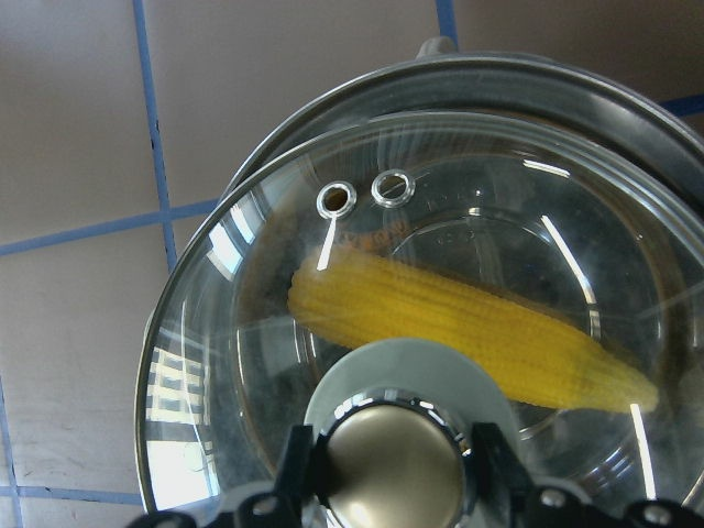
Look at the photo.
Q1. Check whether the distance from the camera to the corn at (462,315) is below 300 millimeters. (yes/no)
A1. yes

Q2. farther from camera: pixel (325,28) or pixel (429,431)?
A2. The more distant is pixel (325,28).

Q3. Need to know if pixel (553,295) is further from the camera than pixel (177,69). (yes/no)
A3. no

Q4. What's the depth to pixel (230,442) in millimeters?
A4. Pixel (230,442) sits about 243 millimeters away.

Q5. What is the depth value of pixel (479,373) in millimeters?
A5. Around 159 millimeters.

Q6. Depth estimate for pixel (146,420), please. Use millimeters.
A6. Pixel (146,420) sits about 233 millimeters away.

